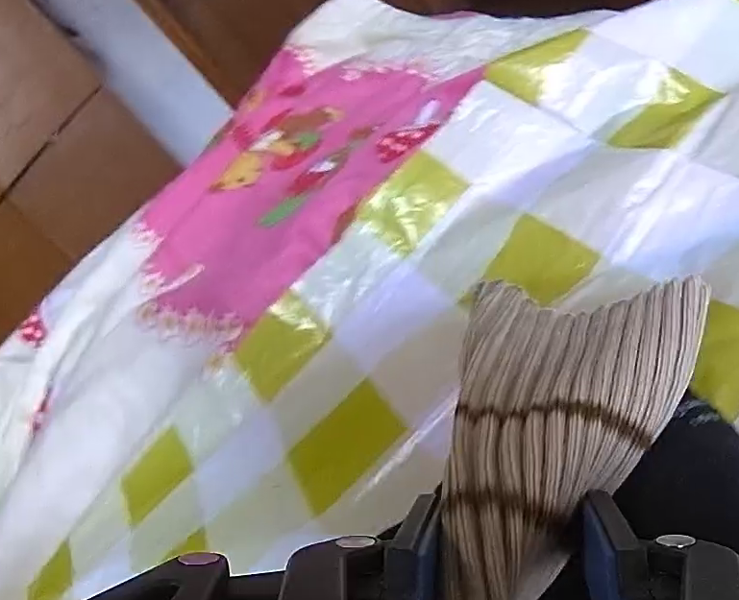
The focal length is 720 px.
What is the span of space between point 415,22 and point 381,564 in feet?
2.743

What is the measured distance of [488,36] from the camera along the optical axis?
652 mm

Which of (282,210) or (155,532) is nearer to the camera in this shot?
(155,532)

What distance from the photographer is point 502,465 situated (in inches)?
5.33

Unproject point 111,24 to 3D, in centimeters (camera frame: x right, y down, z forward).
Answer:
(-95.0, -97.1, 232.7)

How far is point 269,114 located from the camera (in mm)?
846

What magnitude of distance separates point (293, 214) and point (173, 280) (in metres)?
0.132

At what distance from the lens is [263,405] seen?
14.97 inches

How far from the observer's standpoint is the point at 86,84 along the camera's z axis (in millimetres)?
1916

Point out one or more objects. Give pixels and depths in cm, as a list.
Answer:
- cuff [559,403]: 14.1 cm

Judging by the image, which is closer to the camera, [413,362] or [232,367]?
[413,362]

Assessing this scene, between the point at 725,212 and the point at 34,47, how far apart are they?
2047 mm

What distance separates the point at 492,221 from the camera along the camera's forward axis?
0.350 metres

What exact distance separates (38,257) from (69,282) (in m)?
1.137

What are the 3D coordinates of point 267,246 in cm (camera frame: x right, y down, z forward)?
(-6.4, -3.3, 44.6)

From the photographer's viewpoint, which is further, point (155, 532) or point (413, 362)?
point (155, 532)

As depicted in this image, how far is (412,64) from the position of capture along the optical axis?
2.264 ft

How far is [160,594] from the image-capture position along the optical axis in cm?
8.1
